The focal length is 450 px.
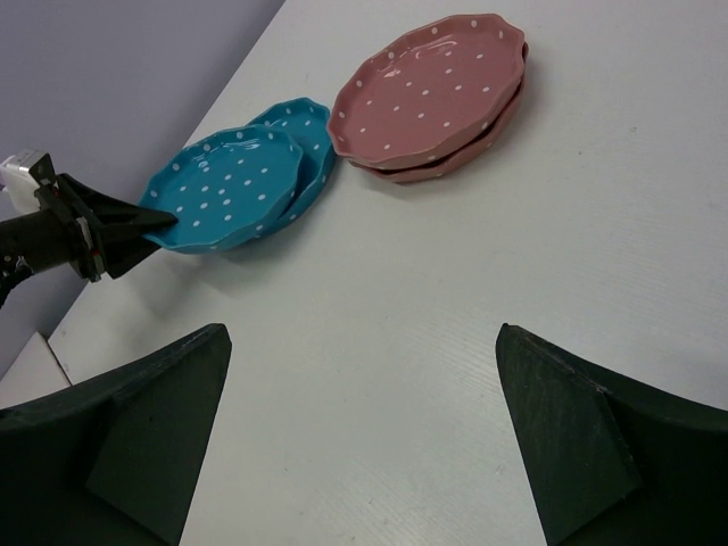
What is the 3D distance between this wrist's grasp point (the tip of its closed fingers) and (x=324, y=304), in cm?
26.4

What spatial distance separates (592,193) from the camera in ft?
1.07

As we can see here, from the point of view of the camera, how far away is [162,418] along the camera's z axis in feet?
0.33

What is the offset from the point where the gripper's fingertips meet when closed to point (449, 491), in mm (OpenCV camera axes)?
(58, 121, 136)

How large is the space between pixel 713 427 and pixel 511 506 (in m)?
0.24

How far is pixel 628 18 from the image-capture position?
377mm

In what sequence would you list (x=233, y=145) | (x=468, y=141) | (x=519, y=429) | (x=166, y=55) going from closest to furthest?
(x=519, y=429)
(x=468, y=141)
(x=233, y=145)
(x=166, y=55)

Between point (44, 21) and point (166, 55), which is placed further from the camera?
point (166, 55)

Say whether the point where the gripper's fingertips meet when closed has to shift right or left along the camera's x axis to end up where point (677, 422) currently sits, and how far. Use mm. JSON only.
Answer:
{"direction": "right", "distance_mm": 46}

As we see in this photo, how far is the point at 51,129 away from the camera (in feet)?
2.03

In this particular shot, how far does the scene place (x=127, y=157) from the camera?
699mm

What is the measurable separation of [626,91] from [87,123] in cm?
68.1

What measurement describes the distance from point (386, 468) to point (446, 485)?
4.6 cm

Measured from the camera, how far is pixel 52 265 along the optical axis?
0.43 metres

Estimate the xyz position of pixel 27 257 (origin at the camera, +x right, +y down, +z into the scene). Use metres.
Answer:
(-0.311, -0.013, 0.415)

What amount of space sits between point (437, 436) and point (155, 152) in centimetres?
64.7

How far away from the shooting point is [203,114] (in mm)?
760

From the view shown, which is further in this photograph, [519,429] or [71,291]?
[71,291]

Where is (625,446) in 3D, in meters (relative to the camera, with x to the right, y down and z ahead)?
(0.044, 0.029, 0.074)

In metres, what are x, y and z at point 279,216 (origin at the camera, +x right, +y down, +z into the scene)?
(-0.084, -0.056, 0.465)

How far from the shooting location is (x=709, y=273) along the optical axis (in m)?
0.27

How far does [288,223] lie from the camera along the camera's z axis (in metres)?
0.48

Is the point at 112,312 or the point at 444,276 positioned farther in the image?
the point at 112,312

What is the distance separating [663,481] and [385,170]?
37.1cm

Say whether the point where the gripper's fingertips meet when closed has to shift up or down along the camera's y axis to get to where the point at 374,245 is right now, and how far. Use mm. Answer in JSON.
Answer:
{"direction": "up", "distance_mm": 45}

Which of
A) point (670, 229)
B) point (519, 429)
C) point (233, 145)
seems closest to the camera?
point (519, 429)

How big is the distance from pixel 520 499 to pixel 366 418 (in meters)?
0.12
